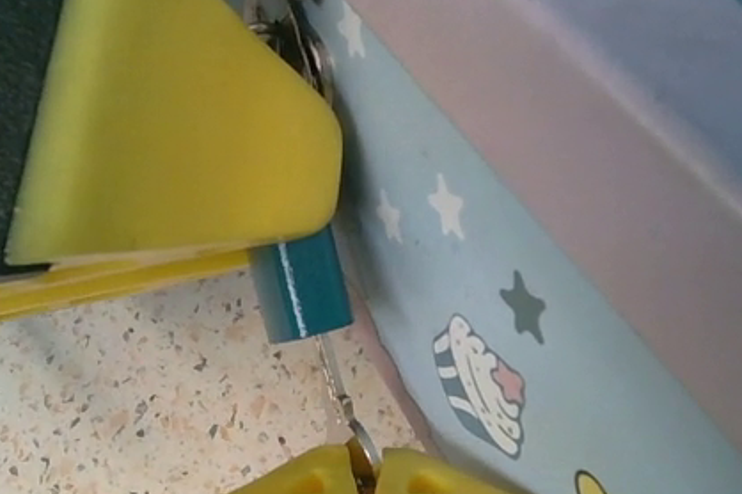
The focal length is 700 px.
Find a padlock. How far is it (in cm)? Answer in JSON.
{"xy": [304, 290], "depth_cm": 8.3}
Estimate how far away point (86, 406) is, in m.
0.17
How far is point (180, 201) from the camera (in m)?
0.07
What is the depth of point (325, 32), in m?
0.08
